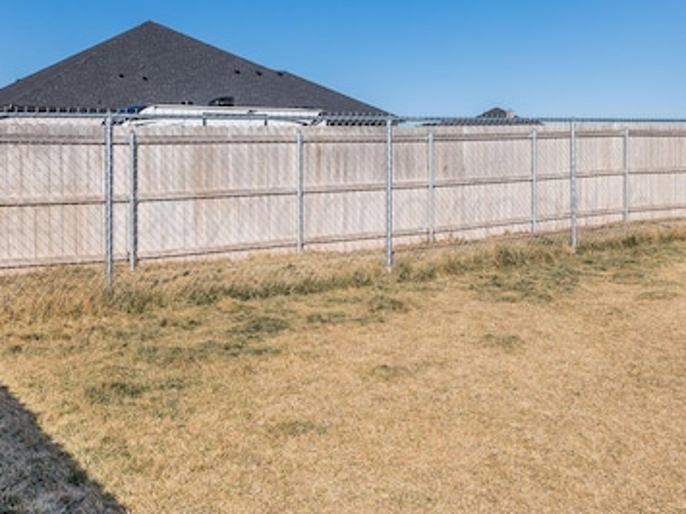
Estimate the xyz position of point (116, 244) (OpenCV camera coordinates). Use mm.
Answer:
(-3212, -189, 11139)

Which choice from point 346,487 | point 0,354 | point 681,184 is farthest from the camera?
point 681,184

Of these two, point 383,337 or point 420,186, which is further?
point 420,186

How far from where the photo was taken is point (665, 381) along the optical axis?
560cm

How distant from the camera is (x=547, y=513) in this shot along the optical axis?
357cm

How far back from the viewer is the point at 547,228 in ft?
50.2

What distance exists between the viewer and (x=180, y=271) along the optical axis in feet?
35.3

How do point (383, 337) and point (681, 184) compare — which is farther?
point (681, 184)

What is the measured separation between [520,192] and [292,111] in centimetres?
641

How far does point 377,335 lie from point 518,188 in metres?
8.54

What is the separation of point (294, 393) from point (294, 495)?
1687 mm

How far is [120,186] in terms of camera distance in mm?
11061

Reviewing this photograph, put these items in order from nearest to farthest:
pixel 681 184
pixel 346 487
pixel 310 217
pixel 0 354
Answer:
pixel 346 487 < pixel 0 354 < pixel 310 217 < pixel 681 184

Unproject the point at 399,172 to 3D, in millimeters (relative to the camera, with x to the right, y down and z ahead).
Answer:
(982, -1478, 13532)

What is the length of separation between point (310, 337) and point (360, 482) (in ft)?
10.7

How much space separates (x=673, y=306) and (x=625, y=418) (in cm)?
381

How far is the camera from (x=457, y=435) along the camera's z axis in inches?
182

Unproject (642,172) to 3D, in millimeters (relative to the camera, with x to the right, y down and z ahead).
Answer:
(6368, -1794, 16356)

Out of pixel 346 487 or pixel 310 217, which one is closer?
pixel 346 487

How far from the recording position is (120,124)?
14.5m

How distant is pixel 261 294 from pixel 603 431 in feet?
17.4

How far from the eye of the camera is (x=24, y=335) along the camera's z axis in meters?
7.35

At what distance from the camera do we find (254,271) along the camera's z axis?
33.8 feet
